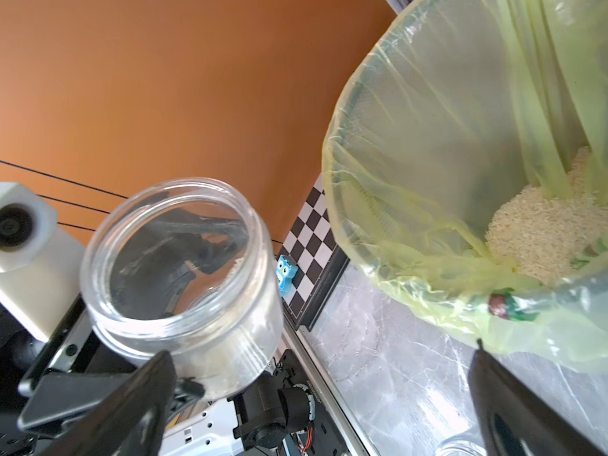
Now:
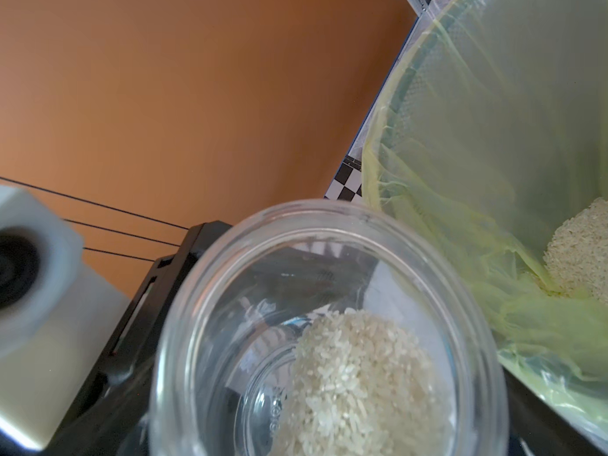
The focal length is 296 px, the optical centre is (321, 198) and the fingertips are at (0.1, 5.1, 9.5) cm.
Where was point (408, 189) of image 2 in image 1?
[354, 176]
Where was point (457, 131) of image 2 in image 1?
[400, 131]
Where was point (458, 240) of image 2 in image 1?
[399, 217]
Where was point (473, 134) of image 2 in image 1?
[414, 134]
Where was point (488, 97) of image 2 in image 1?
[425, 105]
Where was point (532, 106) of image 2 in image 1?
[461, 112]
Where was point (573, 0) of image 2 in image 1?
[477, 31]
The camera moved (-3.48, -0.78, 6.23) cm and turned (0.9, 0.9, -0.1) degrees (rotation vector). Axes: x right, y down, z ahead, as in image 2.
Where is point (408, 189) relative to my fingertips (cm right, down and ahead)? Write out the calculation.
In image 1: (354, 176)
Lens distortion: small
Without the rotation = (354, 176) rotated by (-0.9, -0.9, 0.1) degrees = (349, 181)
Disparity in x = 349 - 408 = -59 px
Pixels from centre = 349 - 321 = 28 px
Depth = (focal length * move right - pixels from centre * move ahead) / disparity = (296 * (-3.48) - 28 * 6.23) / (-59) = (-1030.08 - 174.44) / (-59) = -1204.52 / (-59) = 20.4 cm
Right of the camera = (x - centre x) * depth / focal length = (408 - 321) * 20.4 / 296 = 6.0 cm
Down from the camera = (y - centre y) * depth / focal length = (189 - 198) * 20.4 / 296 = -0.6 cm
From the fingertips = (right, down, depth) - fingertips = (6.0, -0.6, 20.4) - (0.1, 5.1, 9.5) = (5.9, -5.7, 10.9) cm
Between the fingers? no
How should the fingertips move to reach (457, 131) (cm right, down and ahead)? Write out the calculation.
In image 1: (400, 131)
Lens distortion: small
Without the rotation = (400, 131) rotated by (-0.9, -0.9, 0.1) degrees = (395, 136)
Disparity in x = 395 - 457 = -62 px
Pixels from centre = 395 - 321 = 74 px
Depth = (focal length * move right - pixels from centre * move ahead) / disparity = (296 * (-3.48) - 74 * 6.23) / (-62) = (-1030.08 - 461.02) / (-62) = -1491.1 / (-62) = 24.0 cm
Right of the camera ≈ 11.1 cm
Down from the camera ≈ -5.0 cm
From the fingertips = (right, down, depth) - fingertips = (11.1, -5.0, 24.0) - (0.1, 5.1, 9.5) = (11.0, -10.1, 14.5) cm
Between the fingers? no
